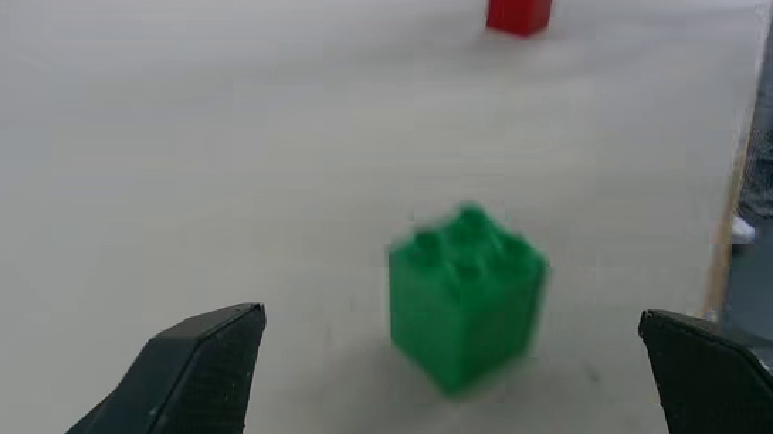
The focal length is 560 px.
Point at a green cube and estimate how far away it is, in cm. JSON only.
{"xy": [465, 278], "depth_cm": 14.8}
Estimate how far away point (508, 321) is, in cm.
15.7
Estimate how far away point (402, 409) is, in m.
0.161
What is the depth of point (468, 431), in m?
0.156
